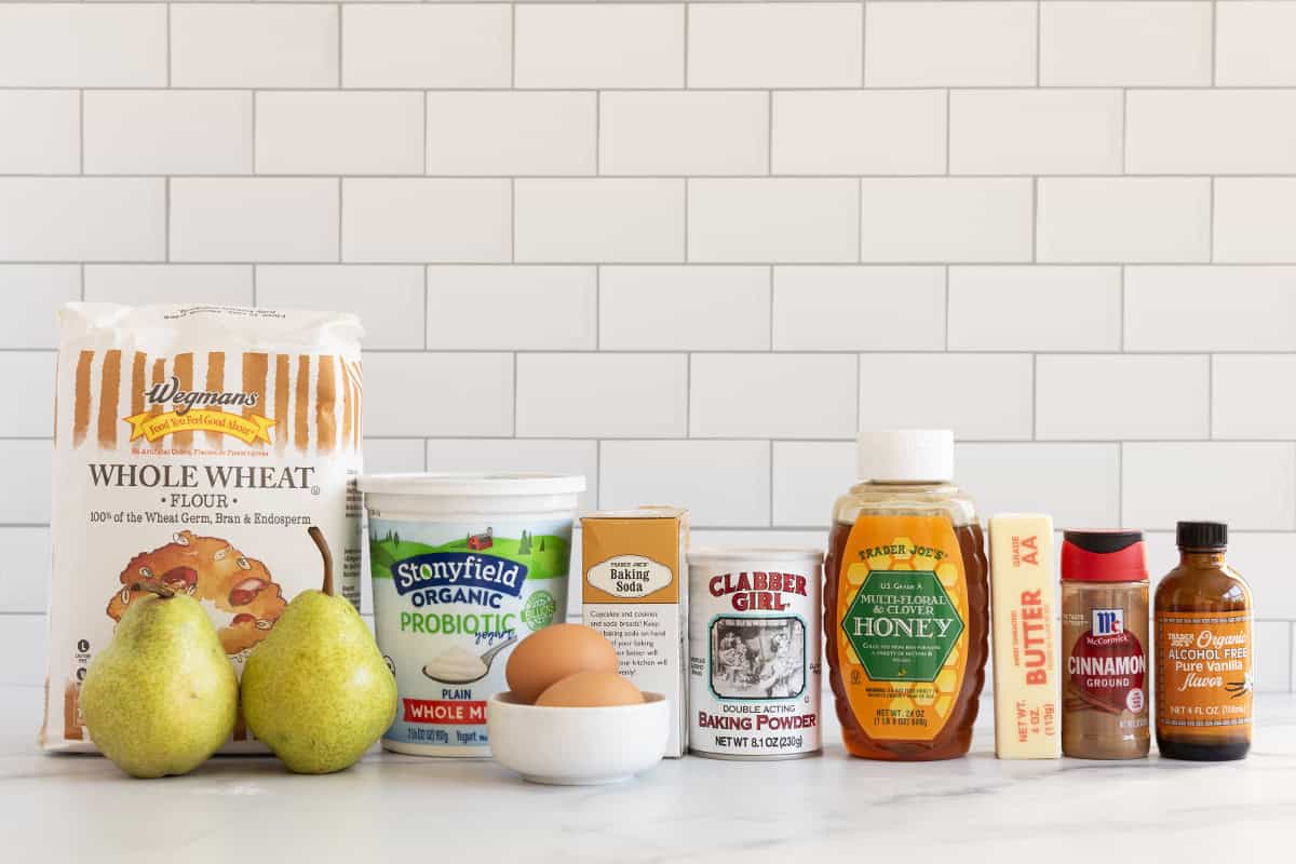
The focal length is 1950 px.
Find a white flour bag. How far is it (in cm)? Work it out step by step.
Location: (196, 474)
Opposite edges: (52, 746), (285, 311)
Size in pixels = √((285 - 52)² + (746 - 311)²) = 493 px
Actual size ≈ 25.0 cm
Depth = focal length × actual size / size in pixels = 1950 × 25.0 / 493 = 98.9 cm
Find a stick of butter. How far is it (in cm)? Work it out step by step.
Location: (1024, 637)
Opposite edges: (1018, 513), (1029, 757)
Size in pixels = √((1029 - 1018)² + (757 - 513)²) = 244 px
Actual size ≈ 12.2 cm
Depth = focal length × actual size / size in pixels = 1950 × 12.2 / 244 = 97.5 cm
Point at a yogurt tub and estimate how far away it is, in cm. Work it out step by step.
Location: (461, 591)
Opposite edges: (420, 754), (490, 474)
Size in pixels = √((490 - 420)² + (754 - 474)²) = 289 px
Actual size ≈ 14.5 cm
Depth = focal length × actual size / size in pixels = 1950 × 14.5 / 289 = 97.8 cm
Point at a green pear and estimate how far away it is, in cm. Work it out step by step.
Location: (318, 683)
Opposite edges: (318, 530), (318, 773)
Size in pixels = 773 - 530 = 243 px
Actual size ≈ 11.6 cm
Depth = focal length × actual size / size in pixels = 1950 × 11.6 / 243 = 93.1 cm
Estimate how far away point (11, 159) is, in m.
1.222
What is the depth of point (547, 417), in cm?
121.6
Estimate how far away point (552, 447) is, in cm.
121.5
